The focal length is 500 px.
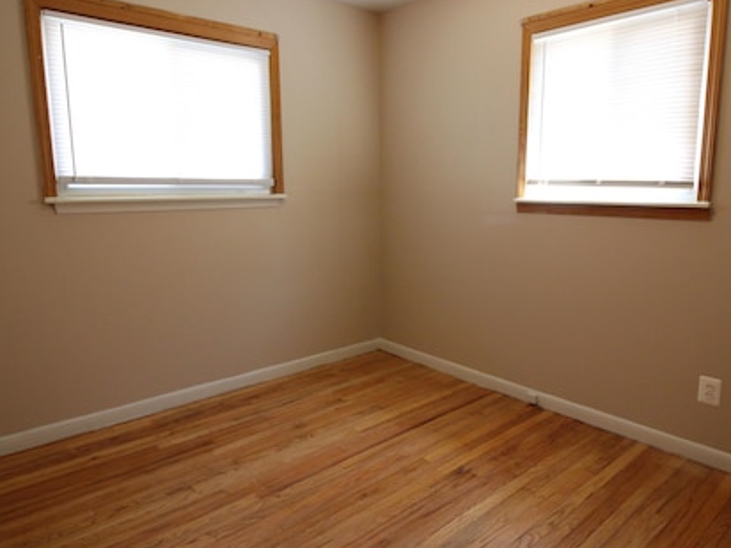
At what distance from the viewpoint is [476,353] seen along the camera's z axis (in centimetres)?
327

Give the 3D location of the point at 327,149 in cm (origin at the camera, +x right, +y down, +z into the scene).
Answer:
(-26, -87, 348)

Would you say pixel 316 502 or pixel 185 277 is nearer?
pixel 316 502

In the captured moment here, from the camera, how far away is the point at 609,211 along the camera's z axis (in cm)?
245

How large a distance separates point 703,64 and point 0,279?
3363 mm

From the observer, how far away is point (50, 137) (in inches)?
97.4

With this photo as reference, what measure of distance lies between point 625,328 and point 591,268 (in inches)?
13.8

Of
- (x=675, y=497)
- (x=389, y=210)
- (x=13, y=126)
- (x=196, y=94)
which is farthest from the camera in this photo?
(x=389, y=210)

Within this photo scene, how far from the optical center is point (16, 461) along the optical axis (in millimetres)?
2474

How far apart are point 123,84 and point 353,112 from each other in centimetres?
152

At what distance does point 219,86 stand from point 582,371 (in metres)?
2.66

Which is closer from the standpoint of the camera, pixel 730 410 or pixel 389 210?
pixel 730 410

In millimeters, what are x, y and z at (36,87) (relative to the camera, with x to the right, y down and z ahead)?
(-1534, -877, 2417)

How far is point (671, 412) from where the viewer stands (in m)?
2.34

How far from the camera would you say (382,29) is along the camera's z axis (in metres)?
3.63

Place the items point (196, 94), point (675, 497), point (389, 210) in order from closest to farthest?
1. point (675, 497)
2. point (196, 94)
3. point (389, 210)

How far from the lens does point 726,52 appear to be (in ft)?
6.56

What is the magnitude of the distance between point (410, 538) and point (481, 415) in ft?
3.62

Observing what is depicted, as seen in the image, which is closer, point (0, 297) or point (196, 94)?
point (0, 297)

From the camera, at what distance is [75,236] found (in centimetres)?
260

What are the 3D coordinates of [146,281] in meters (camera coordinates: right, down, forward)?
(-1.21, 0.04, 2.84)

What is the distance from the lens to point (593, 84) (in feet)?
8.14

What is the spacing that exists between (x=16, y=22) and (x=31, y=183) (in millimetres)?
728
